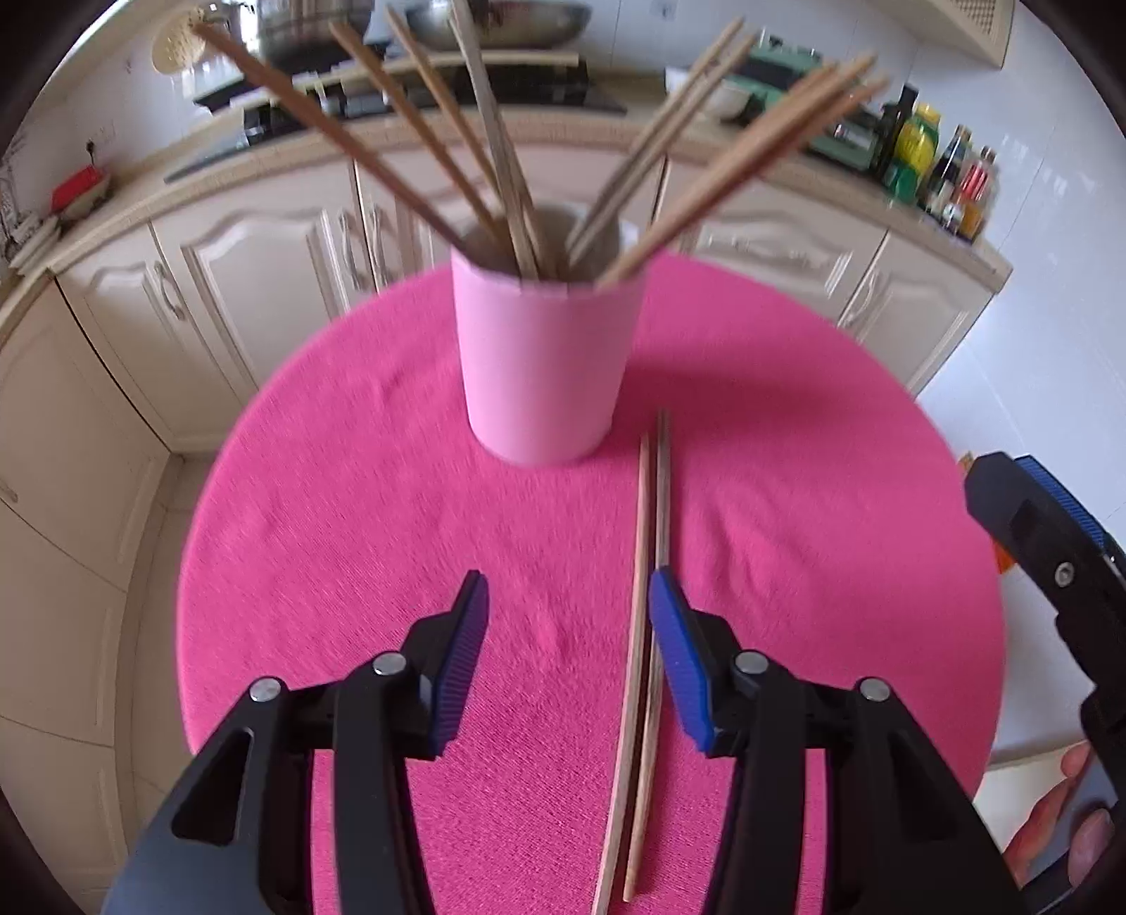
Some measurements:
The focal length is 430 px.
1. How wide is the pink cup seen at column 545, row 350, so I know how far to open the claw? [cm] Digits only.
7.1
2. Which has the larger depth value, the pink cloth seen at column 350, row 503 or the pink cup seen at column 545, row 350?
pink cloth
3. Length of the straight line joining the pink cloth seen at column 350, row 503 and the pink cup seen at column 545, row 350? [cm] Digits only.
12.4
